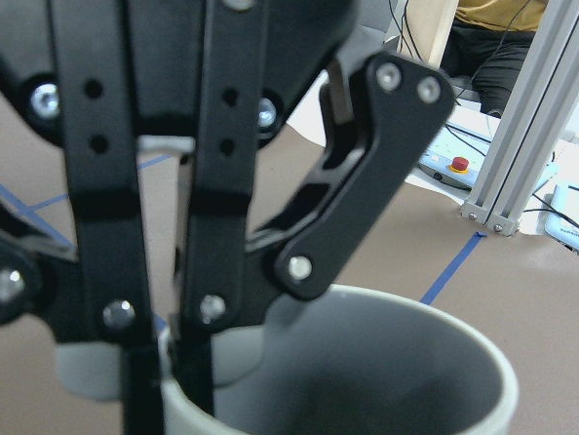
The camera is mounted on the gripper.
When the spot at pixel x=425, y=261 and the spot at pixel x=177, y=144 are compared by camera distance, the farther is the spot at pixel x=425, y=261.
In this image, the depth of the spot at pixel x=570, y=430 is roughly 35.3 cm.
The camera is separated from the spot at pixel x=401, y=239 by 53.5 cm.
